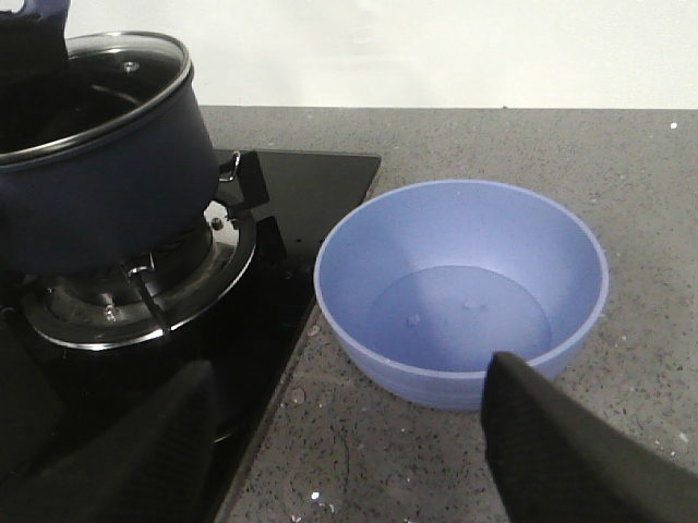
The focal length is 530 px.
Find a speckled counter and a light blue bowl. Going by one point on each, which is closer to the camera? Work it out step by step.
Speckled counter: pixel (611, 142), depth ≈ 46.6 cm
Light blue bowl: pixel (464, 289), depth ≈ 34.3 cm
Depths: 34.3 < 46.6
Closer: light blue bowl
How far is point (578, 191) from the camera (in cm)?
42.3
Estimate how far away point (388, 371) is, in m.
0.24
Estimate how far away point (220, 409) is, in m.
0.31
